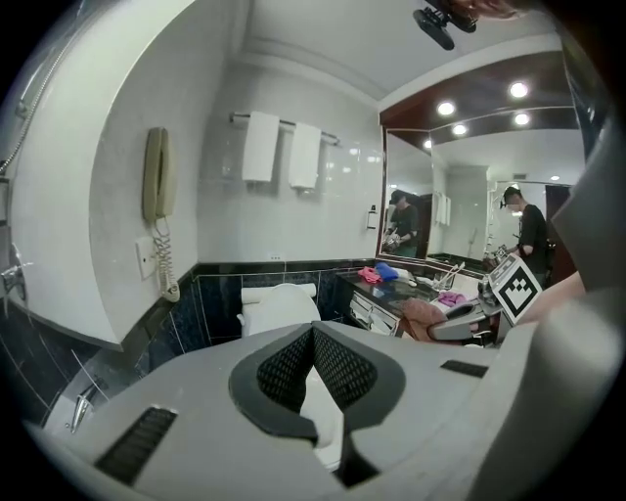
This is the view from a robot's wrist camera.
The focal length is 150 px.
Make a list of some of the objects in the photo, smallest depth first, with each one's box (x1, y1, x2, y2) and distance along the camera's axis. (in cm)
1. brown cloth: [400, 298, 447, 342]; 20.5 cm
2. white towel: [243, 112, 280, 182]; 57.8 cm
3. white towel: [290, 123, 321, 189]; 65.4 cm
4. metal towel rail: [229, 113, 340, 146]; 79.5 cm
5. blue cloth: [375, 262, 399, 282]; 85.7 cm
6. pink cloth: [358, 267, 382, 284]; 90.5 cm
7. wall soap dispenser: [367, 205, 378, 230]; 94.3 cm

